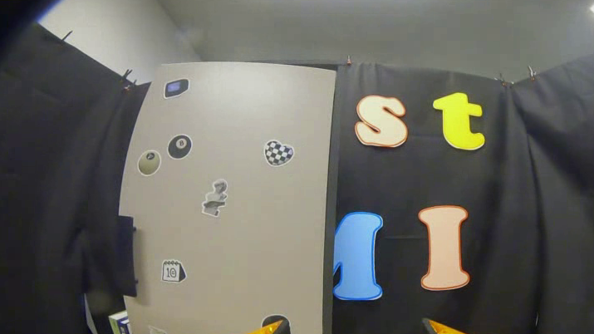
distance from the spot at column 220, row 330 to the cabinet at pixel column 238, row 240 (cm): 16.0
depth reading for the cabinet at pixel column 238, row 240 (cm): 36.1
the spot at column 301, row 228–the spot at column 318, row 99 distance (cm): 22.1
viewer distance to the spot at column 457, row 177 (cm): 72.3
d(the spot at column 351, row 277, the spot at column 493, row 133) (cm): 71.0
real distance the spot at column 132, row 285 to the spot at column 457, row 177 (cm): 86.7
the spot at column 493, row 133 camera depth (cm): 72.9
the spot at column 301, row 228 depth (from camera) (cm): 35.4
